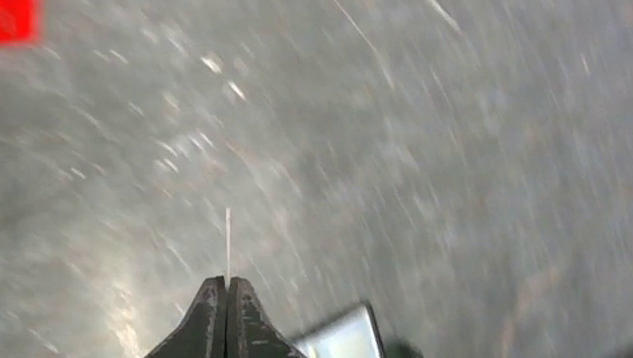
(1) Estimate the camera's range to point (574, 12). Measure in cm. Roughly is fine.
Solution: 65
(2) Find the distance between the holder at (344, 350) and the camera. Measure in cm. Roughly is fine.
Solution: 43
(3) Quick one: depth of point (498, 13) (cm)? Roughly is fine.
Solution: 57
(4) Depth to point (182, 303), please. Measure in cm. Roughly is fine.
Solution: 36
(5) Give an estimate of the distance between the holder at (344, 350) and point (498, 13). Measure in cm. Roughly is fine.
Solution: 35
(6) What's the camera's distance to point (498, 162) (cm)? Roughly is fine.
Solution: 56
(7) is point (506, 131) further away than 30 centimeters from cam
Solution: yes
